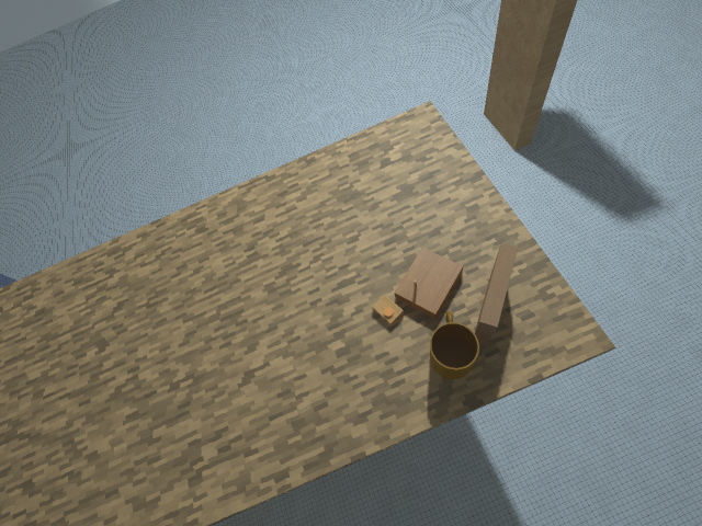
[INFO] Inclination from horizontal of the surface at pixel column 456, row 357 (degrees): 0°
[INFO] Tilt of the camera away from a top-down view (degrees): 28°
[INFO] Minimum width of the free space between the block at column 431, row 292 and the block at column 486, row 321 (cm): 6.3 centimetres
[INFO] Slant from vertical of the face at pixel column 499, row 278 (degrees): 89°
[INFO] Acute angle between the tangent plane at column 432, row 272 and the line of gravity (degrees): 90°
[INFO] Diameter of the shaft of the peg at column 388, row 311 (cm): 2.1 centimetres
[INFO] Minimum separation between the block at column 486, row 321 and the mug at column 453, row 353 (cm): 1.4 centimetres
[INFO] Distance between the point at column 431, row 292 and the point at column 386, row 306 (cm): 10.8 centimetres
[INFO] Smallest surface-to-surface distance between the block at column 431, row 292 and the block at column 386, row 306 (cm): 1.4 centimetres
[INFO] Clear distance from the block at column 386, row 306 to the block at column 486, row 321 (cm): 16.1 centimetres
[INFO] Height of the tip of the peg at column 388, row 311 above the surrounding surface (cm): 0.6 centimetres
